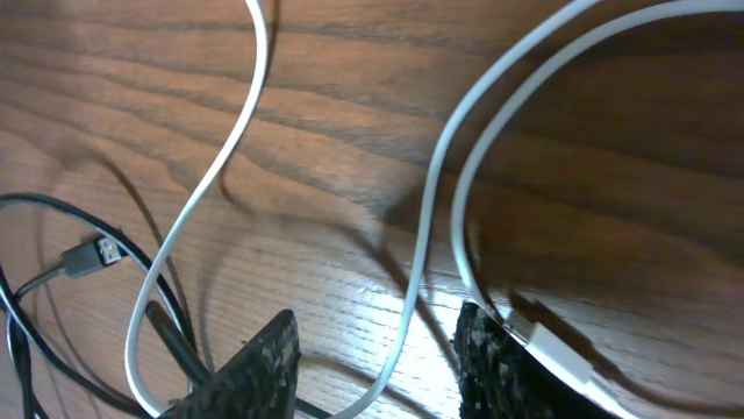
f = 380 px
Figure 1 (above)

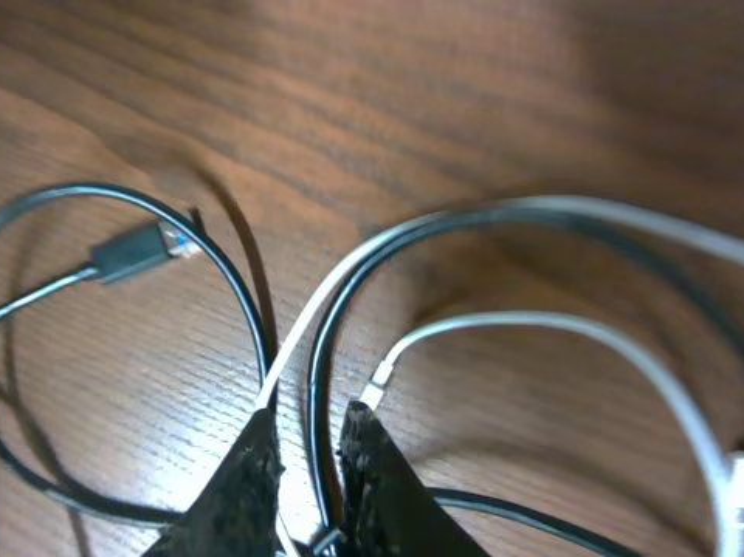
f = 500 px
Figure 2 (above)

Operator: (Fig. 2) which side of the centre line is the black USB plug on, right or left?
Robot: Left.
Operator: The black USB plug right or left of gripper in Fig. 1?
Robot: Left.
